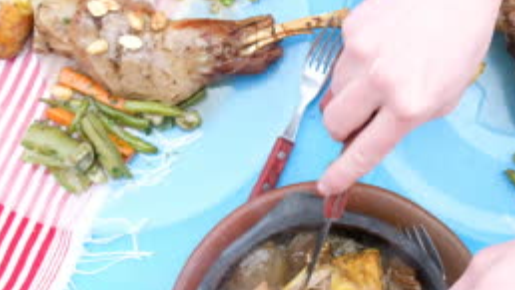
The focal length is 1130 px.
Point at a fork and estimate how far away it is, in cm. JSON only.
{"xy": [306, 95], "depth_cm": 94.6}
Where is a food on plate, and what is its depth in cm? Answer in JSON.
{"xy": [154, 45], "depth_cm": 93.3}
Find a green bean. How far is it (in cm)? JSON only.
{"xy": [58, 147], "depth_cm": 92.4}
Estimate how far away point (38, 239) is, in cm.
94.1
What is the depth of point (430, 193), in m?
0.955
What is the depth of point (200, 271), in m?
0.836
